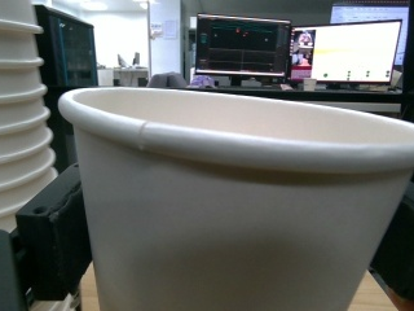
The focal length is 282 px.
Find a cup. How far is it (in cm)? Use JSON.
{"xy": [242, 214], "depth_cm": 4.9}
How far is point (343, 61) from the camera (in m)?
1.745
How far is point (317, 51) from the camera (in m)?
1.796
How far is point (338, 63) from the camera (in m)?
1.761
